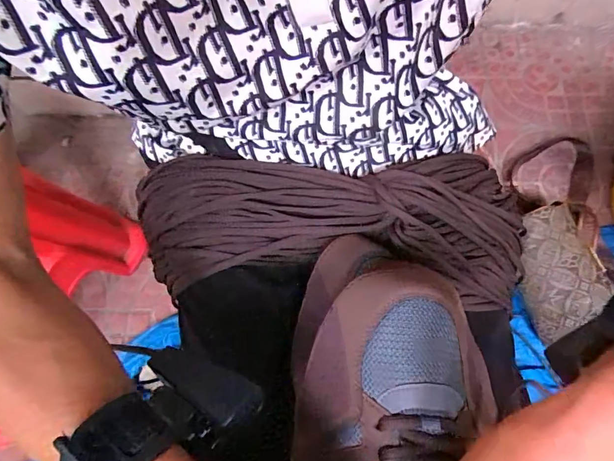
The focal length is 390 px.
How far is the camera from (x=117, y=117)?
33.23 inches

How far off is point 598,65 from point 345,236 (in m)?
0.767

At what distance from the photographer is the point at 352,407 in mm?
231

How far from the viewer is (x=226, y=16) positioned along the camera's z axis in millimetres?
221

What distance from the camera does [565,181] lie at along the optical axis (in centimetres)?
72.3

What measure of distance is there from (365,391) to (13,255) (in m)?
0.214

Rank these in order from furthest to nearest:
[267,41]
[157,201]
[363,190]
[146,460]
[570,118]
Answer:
[570,118] → [157,201] → [363,190] → [267,41] → [146,460]

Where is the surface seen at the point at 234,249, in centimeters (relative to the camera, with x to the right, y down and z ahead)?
(-6.0, 1.6, 33.4)

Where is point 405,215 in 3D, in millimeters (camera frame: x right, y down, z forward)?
(82, -12, 317)

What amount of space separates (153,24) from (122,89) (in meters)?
0.041

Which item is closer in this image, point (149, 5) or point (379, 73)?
point (149, 5)

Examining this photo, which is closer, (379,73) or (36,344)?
(36,344)

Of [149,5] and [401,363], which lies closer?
[149,5]

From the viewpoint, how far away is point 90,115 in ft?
2.596

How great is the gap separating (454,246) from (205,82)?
220 millimetres

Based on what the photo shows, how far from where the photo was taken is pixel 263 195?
1.090 ft

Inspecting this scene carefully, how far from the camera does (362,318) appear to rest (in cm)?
24.2

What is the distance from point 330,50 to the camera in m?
0.224

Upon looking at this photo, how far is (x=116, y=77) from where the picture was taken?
0.699 feet

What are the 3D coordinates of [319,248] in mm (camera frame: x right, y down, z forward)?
(12, 15, 334)

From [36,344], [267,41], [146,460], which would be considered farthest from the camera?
[267,41]

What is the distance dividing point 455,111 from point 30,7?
0.983 ft
